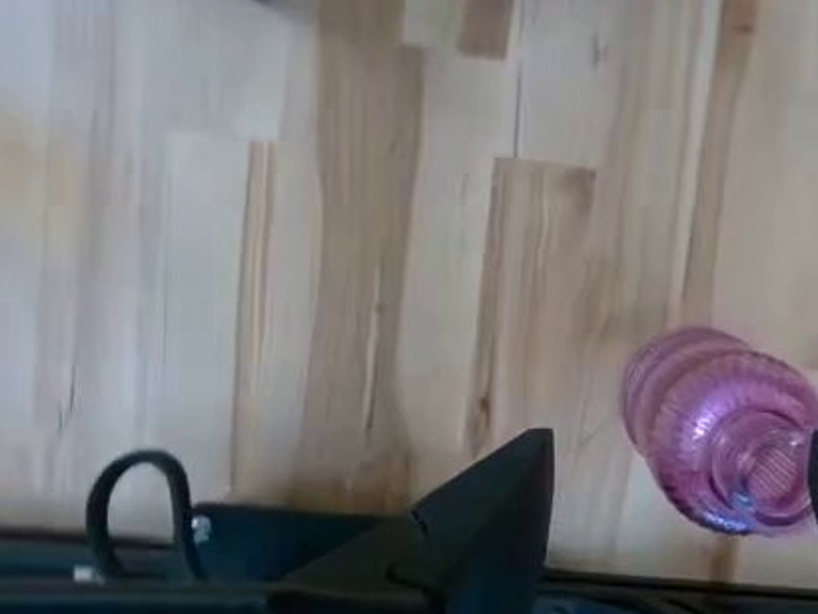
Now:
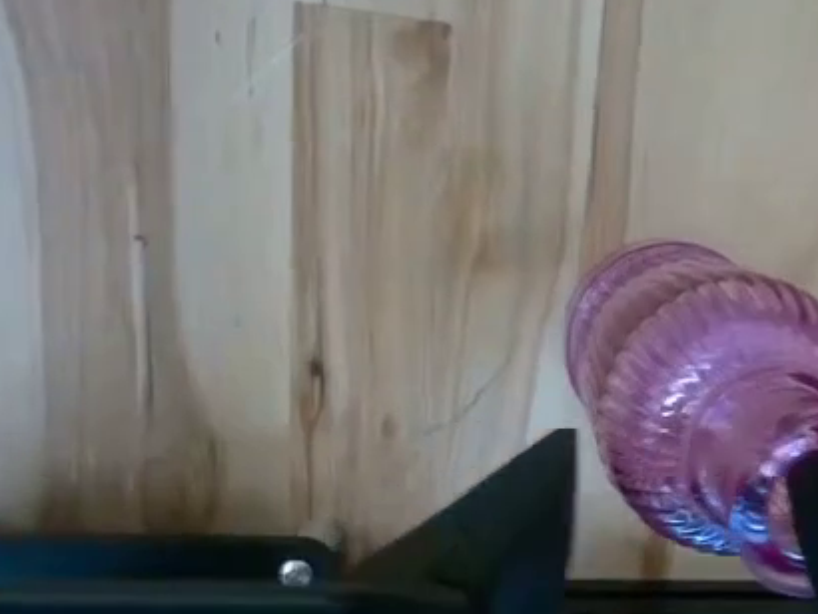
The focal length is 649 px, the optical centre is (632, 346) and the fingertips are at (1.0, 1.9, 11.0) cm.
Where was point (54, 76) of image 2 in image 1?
[341, 205]
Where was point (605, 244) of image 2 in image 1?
[694, 323]
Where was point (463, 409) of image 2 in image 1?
[587, 437]
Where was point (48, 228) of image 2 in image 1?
[322, 302]
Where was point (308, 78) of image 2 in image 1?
[499, 207]
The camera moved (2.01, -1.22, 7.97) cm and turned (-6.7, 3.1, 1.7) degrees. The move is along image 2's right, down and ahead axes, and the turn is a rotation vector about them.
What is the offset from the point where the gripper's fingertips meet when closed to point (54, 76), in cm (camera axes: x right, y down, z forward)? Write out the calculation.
Match in image 1: (341, 205)
Lens distortion: small
Corrected for the turn = (341, 205) rotated by (6.7, -3.1, -1.7) degrees = (282, 128)
Disparity in x = 282 - 54 = 228 px
Pixels from centre = 282 - 632 = -350 px
Depth = (focal length × move right - pixels from centre × move ahead) / disparity = (649 × 2.01 - (-350) × 7.97) / 228 = (1304.49 - (-2789.5)) / 228 = 4093.99 / 228 = 18.0 cm
Right of the camera ≈ -16.2 cm
Down from the camera ≈ -7.6 cm
From the fingertips = (right, down, depth) - fingertips = (-16.2, -7.6, 18.0) - (1.0, 1.9, 11.0) = (-17.2, -9.5, 7.0) cm
Would the fingertips close on that exact spot? no
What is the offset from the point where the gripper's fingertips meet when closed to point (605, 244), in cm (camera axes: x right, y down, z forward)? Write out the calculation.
Match in image 1: (694, 323)
Lens distortion: small
Corrected for the turn = (694, 323) rotated by (6.7, -3.1, -1.7) degrees = (657, 245)
Disparity in x = 657 - 605 = 52 px
Pixels from centre = 657 - 632 = 25 px
Depth = (focal length × move right - pixels from centre × move ahead) / disparity = (649 × 2.01 - 25 × 7.97) / 52 = (1304.49 - 199.25) / 52 = 1105.24 / 52 = 21.3 cm
Right of the camera = (x - centre x) × depth / focal length = (605 - 632) × 21.3 / 649 = -0.9 cm
Down from the camera = (y - centre y) × depth / focal length = (244 - 346) × 21.3 / 649 = -3.3 cm
From the fingertips = (right, down, depth) - fingertips = (-0.9, -3.3, 21.3) - (1.0, 1.9, 11.0) = (-1.9, -5.2, 10.3) cm
Would the fingertips close on that exact spot? no
